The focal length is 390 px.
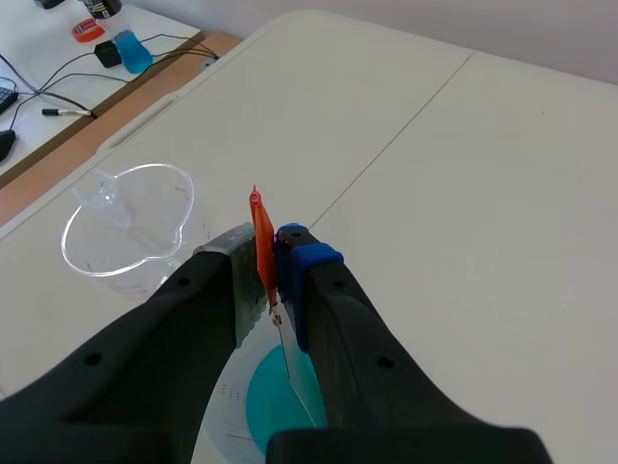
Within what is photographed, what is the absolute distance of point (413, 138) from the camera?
370 millimetres

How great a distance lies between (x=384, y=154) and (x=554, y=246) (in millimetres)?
160

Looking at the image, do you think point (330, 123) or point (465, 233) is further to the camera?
point (330, 123)

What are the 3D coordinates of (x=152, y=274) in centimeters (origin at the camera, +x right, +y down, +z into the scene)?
(-9.7, 2.6, 24.4)

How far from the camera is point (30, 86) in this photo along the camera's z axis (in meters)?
0.983

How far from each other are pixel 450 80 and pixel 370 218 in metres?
0.190

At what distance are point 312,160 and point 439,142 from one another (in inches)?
4.72

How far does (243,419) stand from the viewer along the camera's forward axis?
259 mm

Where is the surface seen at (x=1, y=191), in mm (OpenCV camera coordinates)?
(-628, -83, 789)

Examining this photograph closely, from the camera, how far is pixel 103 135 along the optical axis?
827 millimetres

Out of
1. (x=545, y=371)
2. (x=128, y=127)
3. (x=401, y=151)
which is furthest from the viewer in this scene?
(x=128, y=127)

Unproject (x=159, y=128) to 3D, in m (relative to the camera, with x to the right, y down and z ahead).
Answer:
(-0.172, -0.119, 0.448)

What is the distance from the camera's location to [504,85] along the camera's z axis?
38.5 cm

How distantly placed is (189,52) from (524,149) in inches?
34.00

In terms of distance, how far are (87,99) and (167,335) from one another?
101.1 cm

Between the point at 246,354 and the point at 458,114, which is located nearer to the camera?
the point at 246,354

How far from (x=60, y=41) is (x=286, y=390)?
1266 mm

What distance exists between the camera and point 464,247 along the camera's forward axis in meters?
0.300

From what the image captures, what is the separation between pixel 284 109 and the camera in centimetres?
42.8

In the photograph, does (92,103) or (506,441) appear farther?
(92,103)

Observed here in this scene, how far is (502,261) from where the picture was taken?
0.945 ft

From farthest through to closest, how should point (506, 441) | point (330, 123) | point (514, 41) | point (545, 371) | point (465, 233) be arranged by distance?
point (514, 41)
point (330, 123)
point (465, 233)
point (545, 371)
point (506, 441)

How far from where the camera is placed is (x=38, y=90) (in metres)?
0.960
